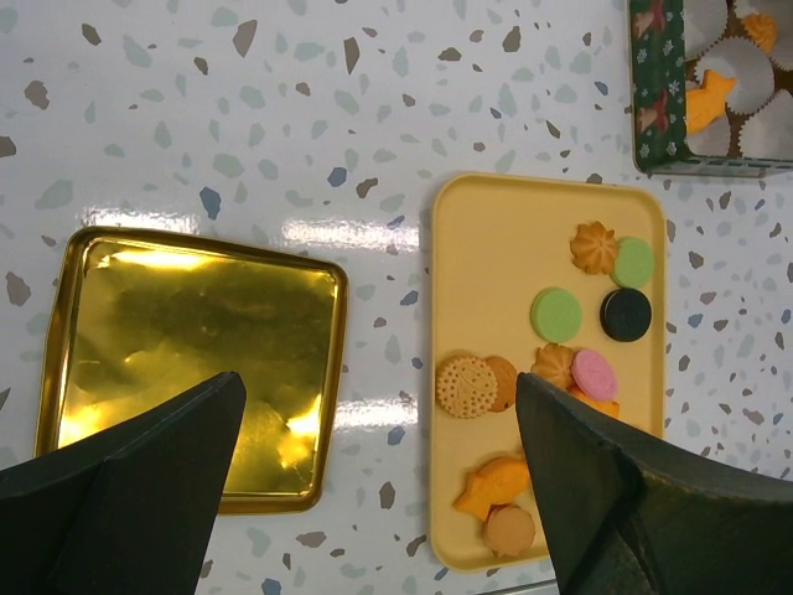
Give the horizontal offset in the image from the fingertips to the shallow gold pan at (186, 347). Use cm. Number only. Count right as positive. -13.5
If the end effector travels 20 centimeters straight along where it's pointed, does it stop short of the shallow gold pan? no
